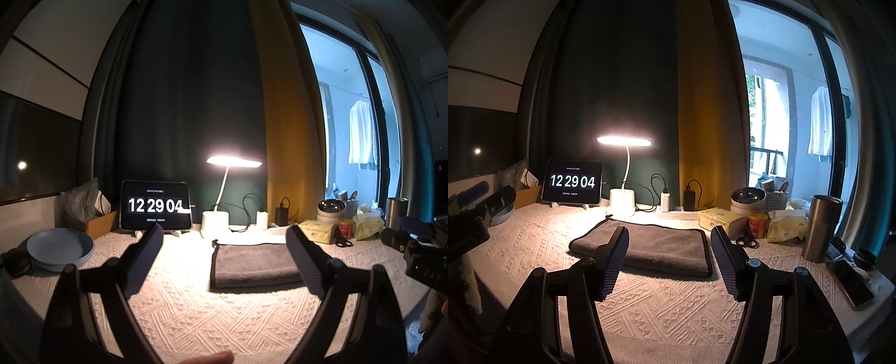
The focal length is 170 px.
Measured point to point, the red can at x=757, y=225 and the point at x=569, y=253 are 18.9 inches apart.
The point at x=807, y=147 sits 68.6 inches from the camera.
From the look of it, the point at x=536, y=150 is 24.1 inches from the camera.
A straight line from the point at x=558, y=216 to the point at x=584, y=46 would be 29.6 inches long.
The distance between the lens and the red can at x=757, y=225 is 16.8 inches.
Ranking the point at x=721, y=316 and the point at x=558, y=88 by depth, the farther comes out as the point at x=558, y=88.
